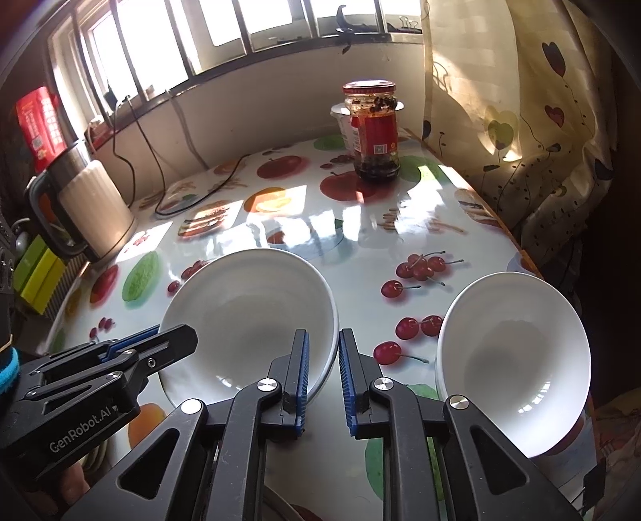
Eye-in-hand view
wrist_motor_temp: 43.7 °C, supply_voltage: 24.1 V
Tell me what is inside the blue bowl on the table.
Neither bowl on the table is blue; both are white, and they look empty.
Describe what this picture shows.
An open black gripper reaches over a fruit-patterned table holding two white bowls, a jar and a kettle, beside a barred window and a patterned curtain.
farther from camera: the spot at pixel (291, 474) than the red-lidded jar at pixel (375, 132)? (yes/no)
no
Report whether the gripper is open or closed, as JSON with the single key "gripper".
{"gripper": "open"}
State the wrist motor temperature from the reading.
43.7 °C
